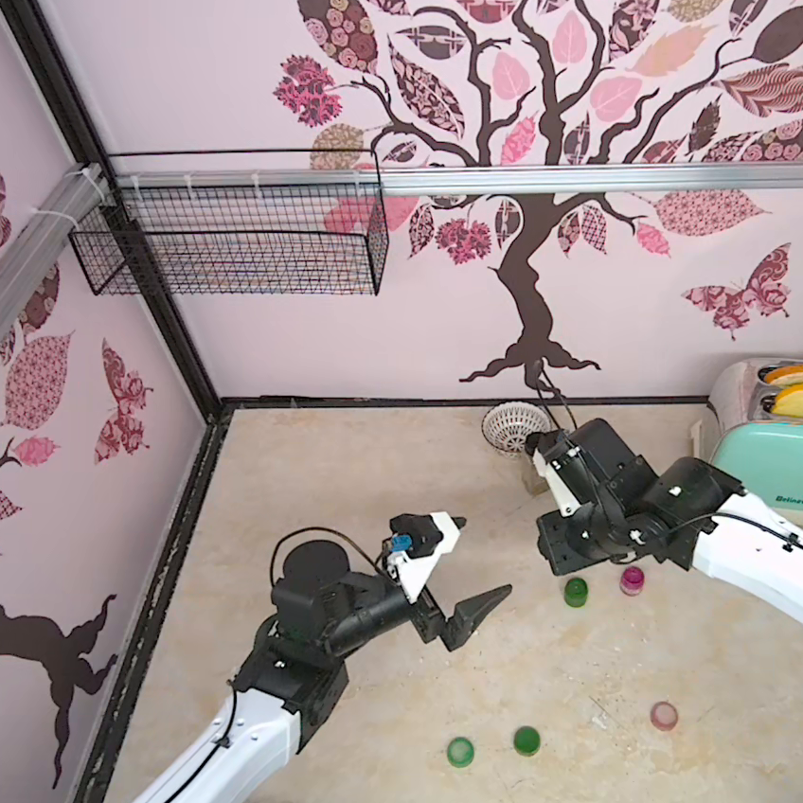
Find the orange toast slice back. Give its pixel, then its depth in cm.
(789, 374), 98.7 cm
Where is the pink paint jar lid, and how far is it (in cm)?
(664, 716), 87.7 cm
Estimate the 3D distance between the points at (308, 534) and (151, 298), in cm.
43.6
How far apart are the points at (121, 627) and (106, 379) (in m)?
0.356
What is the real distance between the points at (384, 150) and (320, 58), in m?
0.132
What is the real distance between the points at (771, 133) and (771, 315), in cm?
31.6
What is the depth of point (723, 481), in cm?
56.1
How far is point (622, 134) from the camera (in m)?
0.917
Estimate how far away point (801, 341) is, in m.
1.184
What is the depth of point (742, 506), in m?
0.540
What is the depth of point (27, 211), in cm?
80.8
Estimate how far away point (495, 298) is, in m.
1.113
